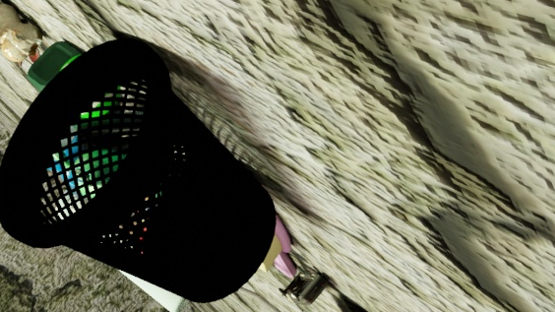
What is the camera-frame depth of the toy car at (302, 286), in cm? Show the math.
Edge pixels: (321, 272), (295, 301)
Actual size across the line of sight ≈ 4.5 cm
Apparent size = √((321 - 295)² + (301 - 272)²) = 39 px
Focal length ≈ 900 px
Distance from the camera = focal length × actual size / apparent size = 900 × 4.5 / 39 = 103.8 cm
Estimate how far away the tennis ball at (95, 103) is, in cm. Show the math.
Edge pixels: (68, 61), (109, 104)
Actual size across the line of sight ≈ 6.1 cm
Apparent size = √((109 - 68)² + (104 - 61)²) = 59 px
Distance from the camera = focal length × actual size / apparent size = 900 × 6.1 / 59 = 93.1 cm
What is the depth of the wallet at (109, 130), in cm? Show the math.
Edge pixels: (78, 131), (139, 131)
Actual size across the line of sight ≈ 6.7 cm
Apparent size = 139 - 78 = 61 px
Distance from the camera = focal length × actual size / apparent size = 900 × 6.7 / 61 = 98.9 cm
